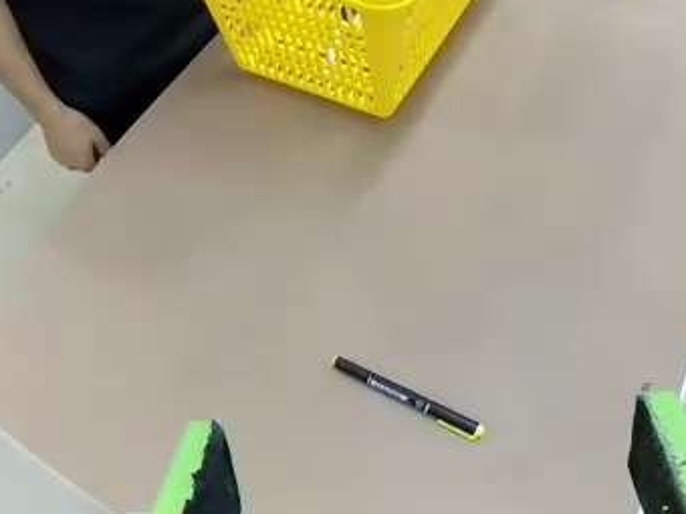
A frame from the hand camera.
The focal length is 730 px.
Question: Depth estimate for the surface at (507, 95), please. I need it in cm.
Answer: Around 73.7 centimeters

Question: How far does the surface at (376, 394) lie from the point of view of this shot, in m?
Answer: Around 0.581 meters

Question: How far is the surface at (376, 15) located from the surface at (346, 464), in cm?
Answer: Around 35.5 centimeters

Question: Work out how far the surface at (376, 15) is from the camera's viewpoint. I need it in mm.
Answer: Around 559 millimeters

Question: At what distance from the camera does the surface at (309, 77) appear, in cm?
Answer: Around 71.0 centimeters

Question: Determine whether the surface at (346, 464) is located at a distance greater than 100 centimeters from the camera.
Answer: No

